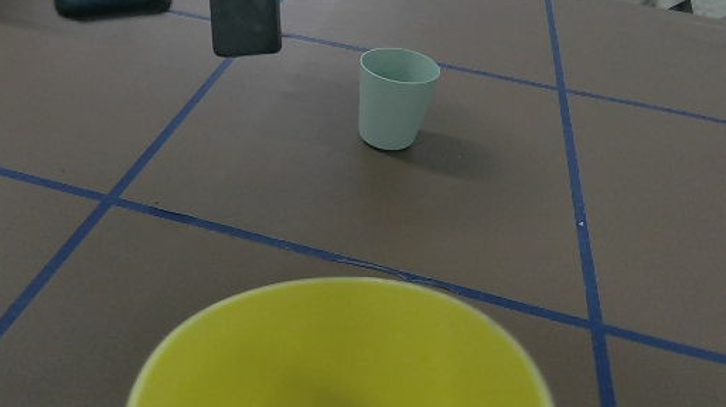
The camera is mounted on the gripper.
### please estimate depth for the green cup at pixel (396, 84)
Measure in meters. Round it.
~0.60 m.

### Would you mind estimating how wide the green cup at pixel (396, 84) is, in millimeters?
~68 mm.

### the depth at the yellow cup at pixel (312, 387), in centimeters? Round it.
~16 cm.

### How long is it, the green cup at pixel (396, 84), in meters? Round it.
~0.10 m.

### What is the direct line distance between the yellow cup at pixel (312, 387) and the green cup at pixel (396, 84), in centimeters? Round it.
~47 cm.

